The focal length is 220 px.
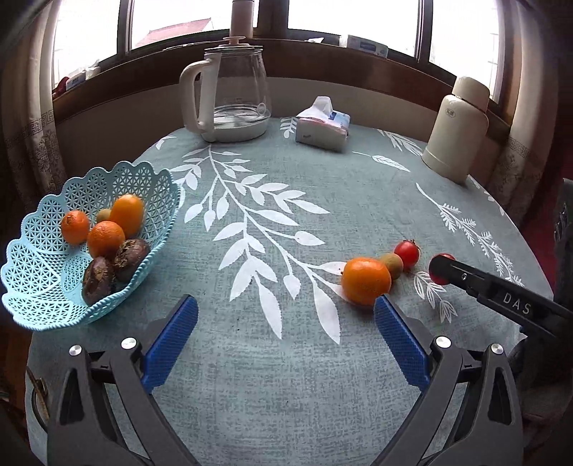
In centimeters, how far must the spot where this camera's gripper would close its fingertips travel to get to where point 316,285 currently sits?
5.8

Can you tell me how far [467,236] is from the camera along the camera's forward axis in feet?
0.795

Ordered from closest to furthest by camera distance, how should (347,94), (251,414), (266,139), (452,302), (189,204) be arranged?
(251,414)
(452,302)
(189,204)
(266,139)
(347,94)

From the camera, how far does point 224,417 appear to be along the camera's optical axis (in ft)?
0.323

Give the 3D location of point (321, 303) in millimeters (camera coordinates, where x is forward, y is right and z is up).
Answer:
(170, 30, -55)

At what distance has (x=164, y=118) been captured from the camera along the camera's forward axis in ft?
1.717

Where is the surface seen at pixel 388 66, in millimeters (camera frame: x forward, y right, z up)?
(448, 302, 492)

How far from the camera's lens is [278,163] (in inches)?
12.31

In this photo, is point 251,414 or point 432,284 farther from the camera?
point 432,284

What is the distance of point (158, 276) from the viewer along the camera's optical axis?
172 millimetres

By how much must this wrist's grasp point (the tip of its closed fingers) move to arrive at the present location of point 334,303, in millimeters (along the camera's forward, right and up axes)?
(40, 41, -21)

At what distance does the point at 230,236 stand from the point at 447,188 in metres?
0.396

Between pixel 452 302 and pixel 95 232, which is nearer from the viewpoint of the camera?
pixel 95 232

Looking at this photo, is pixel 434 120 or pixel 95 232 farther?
pixel 434 120

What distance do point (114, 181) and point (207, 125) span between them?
8.01 inches

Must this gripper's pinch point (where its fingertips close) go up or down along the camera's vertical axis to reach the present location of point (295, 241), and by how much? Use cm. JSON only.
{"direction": "up", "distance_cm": 2.9}

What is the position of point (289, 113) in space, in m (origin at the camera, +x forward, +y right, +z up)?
(0.553, 0.015, 0.342)

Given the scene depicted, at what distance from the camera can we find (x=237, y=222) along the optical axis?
0.743 ft

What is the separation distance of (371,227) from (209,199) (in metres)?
0.191

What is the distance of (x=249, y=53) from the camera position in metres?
0.290

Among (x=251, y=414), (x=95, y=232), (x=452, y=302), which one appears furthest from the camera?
(x=452, y=302)

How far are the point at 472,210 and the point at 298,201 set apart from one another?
0.335 metres

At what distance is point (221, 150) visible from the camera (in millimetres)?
343

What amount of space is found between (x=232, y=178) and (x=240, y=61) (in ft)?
0.759

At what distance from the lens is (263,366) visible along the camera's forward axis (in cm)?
12.8

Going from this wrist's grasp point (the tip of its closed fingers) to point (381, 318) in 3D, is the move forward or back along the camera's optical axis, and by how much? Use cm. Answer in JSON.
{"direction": "back", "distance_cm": 2.9}

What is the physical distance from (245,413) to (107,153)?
855 mm
